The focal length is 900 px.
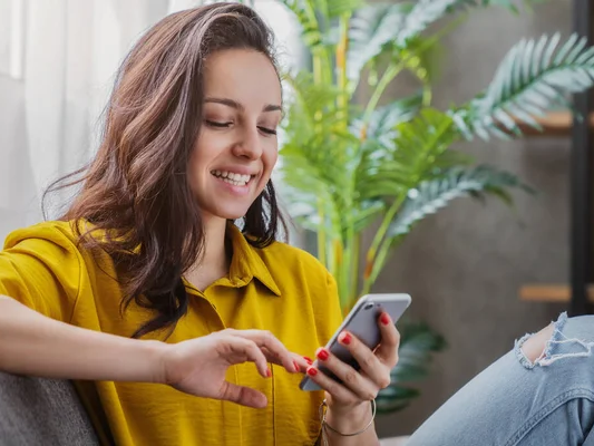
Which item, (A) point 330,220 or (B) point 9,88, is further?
(A) point 330,220

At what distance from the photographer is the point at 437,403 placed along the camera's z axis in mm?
3181

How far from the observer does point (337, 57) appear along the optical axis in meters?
2.66

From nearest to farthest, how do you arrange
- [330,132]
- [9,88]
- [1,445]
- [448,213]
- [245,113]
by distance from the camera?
[1,445] < [245,113] < [9,88] < [330,132] < [448,213]

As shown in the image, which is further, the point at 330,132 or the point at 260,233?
the point at 330,132

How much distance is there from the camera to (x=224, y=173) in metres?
1.24

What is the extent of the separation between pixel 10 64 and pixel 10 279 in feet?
2.30

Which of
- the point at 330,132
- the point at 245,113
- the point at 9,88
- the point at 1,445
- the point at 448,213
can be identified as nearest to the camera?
the point at 1,445

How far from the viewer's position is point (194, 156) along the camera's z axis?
1210 millimetres

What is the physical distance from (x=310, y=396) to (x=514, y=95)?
1.33m

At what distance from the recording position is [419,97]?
8.77ft

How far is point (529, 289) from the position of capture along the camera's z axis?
282 centimetres

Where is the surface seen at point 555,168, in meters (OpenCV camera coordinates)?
(0.88, -0.18, 3.08)

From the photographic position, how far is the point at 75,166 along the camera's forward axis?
5.72ft

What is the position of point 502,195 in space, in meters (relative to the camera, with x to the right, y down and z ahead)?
(0.59, -0.08, 2.61)

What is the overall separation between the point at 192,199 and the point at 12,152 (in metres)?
0.53

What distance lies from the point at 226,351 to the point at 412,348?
1.71m

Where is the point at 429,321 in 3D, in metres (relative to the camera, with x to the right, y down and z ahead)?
(0.47, 0.35, 3.18)

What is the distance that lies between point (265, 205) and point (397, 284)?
175cm

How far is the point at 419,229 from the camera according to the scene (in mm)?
3182

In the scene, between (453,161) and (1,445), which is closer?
(1,445)

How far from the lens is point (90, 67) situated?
177cm

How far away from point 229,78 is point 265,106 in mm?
65
